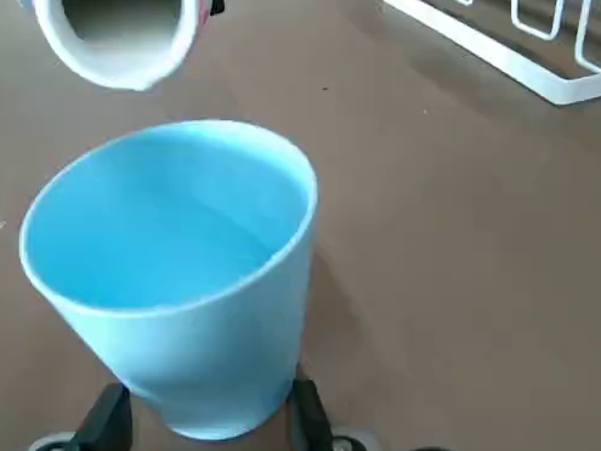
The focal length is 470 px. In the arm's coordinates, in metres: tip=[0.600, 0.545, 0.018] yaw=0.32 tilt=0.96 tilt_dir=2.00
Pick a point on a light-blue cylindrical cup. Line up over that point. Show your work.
Light-blue cylindrical cup: at (168, 243)
Where the gripper would land: (221, 416)
Error right in the picture ≈ -0.008 m
Error up in the picture ≈ 0.031 m
Picture right, in the arm's axes = (cos(yaw), sin(yaw)) = (cos(0.32), sin(0.32)) = (0.949, 0.315)
Picture up, in the arm's axes = (-sin(yaw), cos(yaw)) = (-0.315, 0.949)
Move = error right · picture right + error up · picture up = -0.008 · (0.949, 0.315) + 0.031 · (-0.315, 0.949) = (-0.017, 0.027) m
New position = tip + move = (0.600, 0.545) + (-0.017, 0.027) = (0.583, 0.572) m
Length of the move = √((-0.017)² + 0.027²) = 0.032 m
Lined up before moving (within 0.02 m)? 0.032 ≥ 0.02, so no
